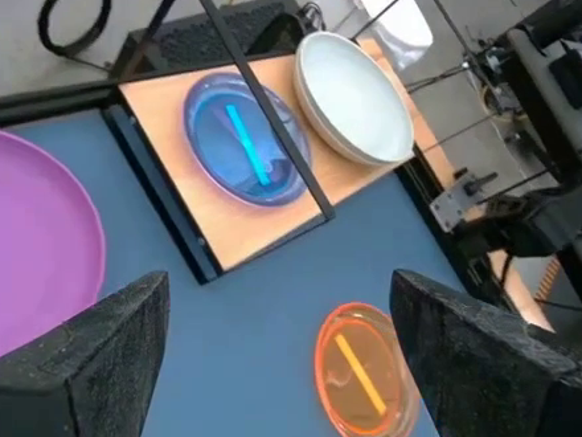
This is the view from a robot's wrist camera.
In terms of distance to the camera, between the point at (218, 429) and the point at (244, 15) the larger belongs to the point at (244, 15).
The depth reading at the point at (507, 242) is 65.0 cm.
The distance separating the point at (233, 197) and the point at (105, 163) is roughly 12.7 cm.
